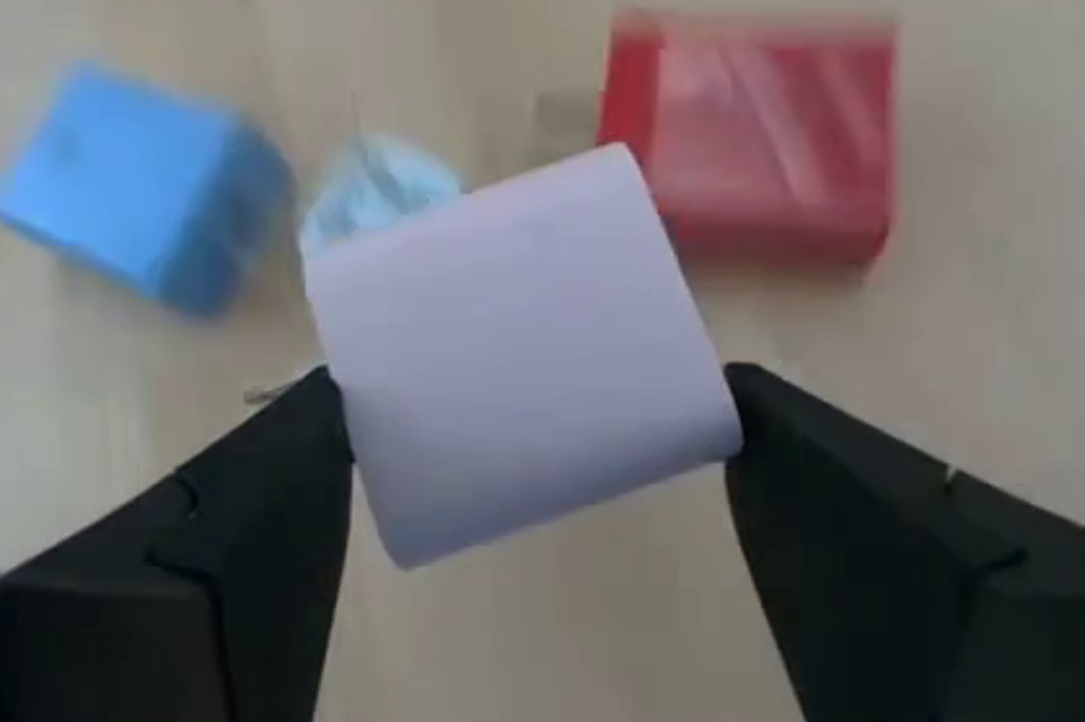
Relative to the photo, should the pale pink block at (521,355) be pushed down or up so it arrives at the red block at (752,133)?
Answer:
up
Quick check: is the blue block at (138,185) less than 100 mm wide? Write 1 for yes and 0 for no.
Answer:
1
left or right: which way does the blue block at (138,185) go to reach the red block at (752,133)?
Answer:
right
